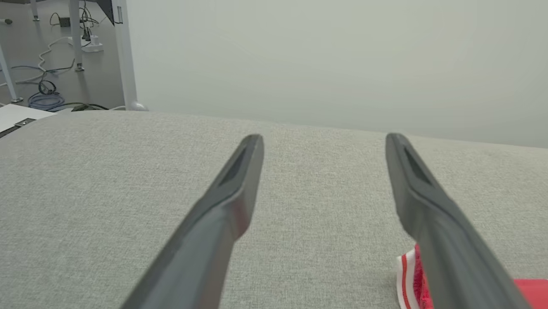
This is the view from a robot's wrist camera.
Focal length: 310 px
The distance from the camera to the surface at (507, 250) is 0.284 m.
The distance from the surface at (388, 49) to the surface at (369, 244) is 0.486 m.
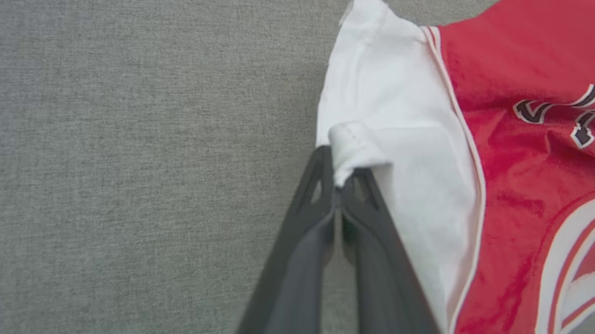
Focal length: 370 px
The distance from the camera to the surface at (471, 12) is 0.242 m.
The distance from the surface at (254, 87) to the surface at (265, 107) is 0.012 m.
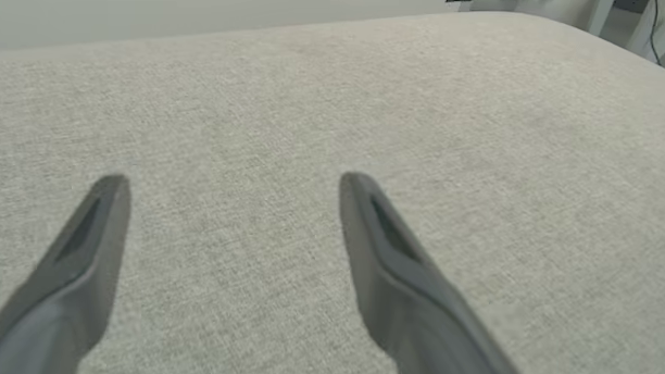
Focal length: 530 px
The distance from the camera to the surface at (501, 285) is 0.223 m.
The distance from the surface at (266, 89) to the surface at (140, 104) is 0.076 m.
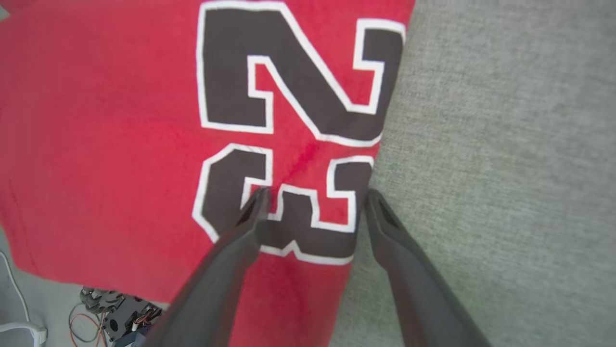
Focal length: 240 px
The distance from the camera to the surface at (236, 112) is 0.101 m.
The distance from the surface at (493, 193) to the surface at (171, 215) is 0.142 m.
